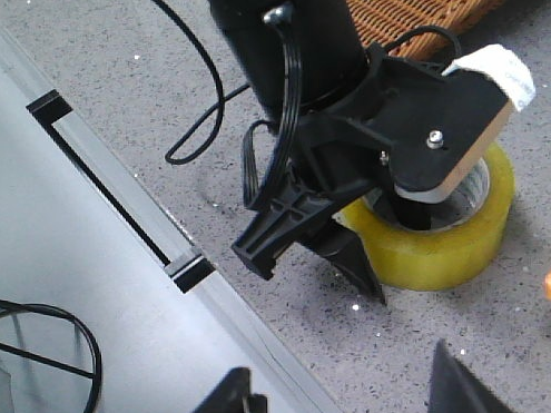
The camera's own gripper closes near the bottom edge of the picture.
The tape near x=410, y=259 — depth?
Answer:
0.329 m.
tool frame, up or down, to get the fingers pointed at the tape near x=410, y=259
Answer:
Down.
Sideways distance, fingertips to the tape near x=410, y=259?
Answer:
0.041 m to the right.
